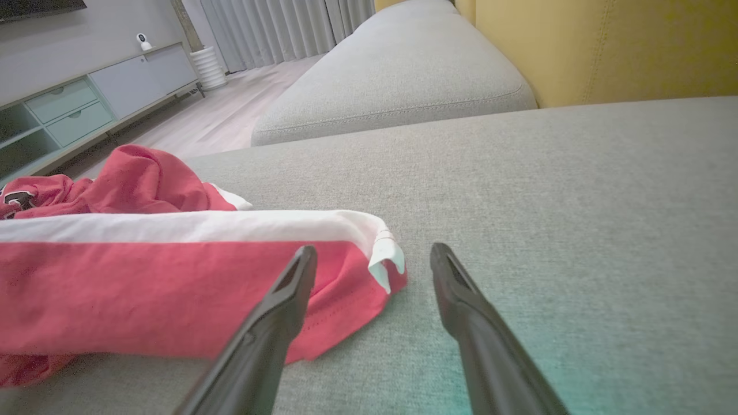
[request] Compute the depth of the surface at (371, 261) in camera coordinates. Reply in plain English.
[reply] Roughly 12.7 cm.
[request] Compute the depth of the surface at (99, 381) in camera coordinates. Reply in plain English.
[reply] Roughly 14.5 cm.
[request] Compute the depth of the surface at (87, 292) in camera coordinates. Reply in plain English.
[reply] Roughly 12.1 cm.
